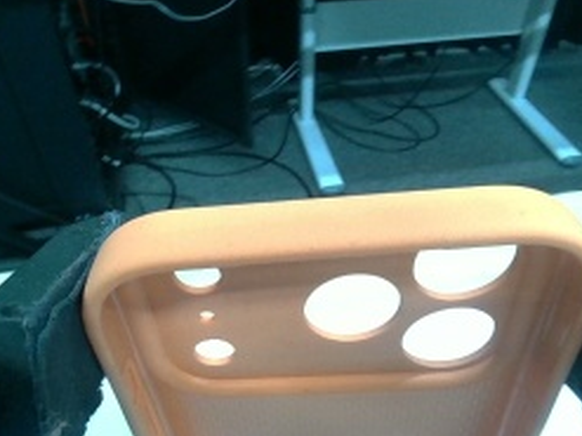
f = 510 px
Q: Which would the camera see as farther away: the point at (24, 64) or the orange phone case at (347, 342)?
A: The point at (24, 64).
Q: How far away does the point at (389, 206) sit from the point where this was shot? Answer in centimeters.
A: 7.0cm.
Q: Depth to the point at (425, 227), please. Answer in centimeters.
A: 6.7cm.
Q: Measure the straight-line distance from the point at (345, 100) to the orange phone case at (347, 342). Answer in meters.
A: 1.818m.
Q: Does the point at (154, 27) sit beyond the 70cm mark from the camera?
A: Yes.
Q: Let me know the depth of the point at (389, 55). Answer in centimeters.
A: 206.0cm.
